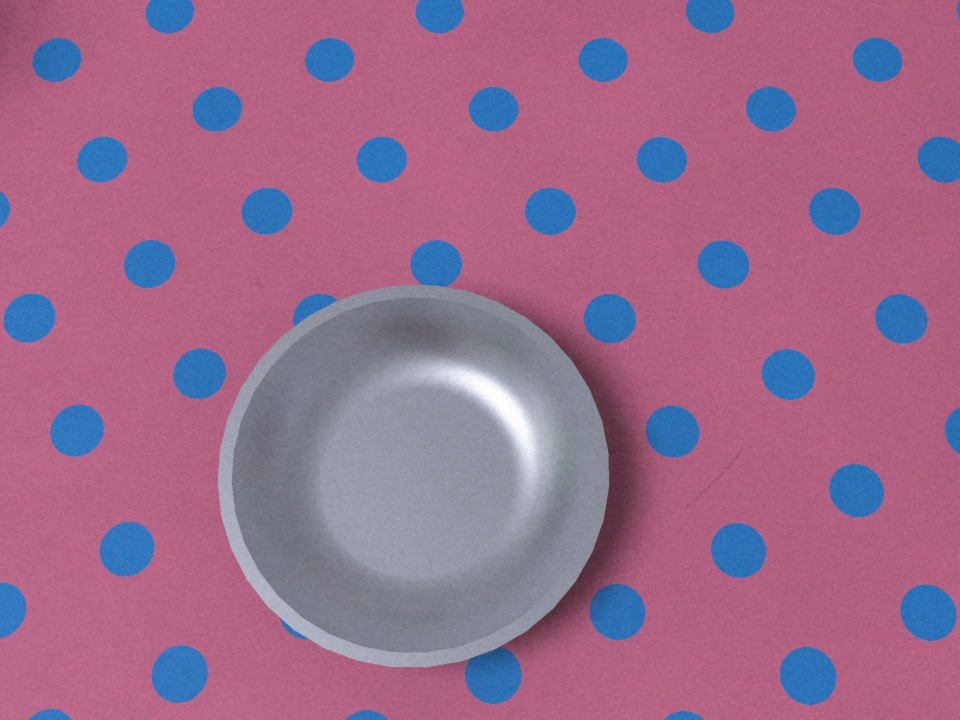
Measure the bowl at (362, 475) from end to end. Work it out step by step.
Physical span ~ 8.4 cm
Edges: (218, 475), (608, 475)
Span in the image = 608 - 218 = 390 px
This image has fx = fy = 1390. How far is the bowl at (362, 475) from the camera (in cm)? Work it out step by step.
Depth = focal length * physical span / span in the image = 1390 * 8.4 / 390 = 29.9 cm
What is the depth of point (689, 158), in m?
0.339
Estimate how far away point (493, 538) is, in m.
0.307
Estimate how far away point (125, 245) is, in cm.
33.3
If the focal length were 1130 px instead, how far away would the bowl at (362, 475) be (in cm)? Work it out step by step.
Depth = focal length * physical span / span in the image = 1130 * 8.4 / 390 = 24.3 cm
